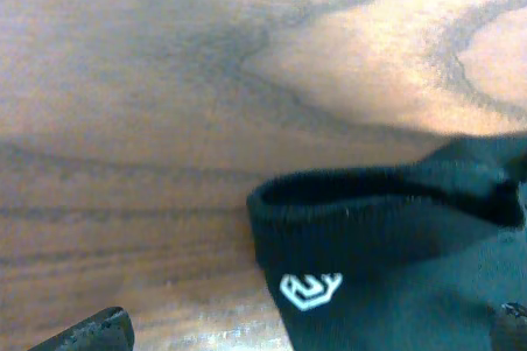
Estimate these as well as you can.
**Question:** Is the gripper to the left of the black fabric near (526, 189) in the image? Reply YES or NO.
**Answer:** YES

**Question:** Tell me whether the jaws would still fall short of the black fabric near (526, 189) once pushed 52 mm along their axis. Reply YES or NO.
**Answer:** YES

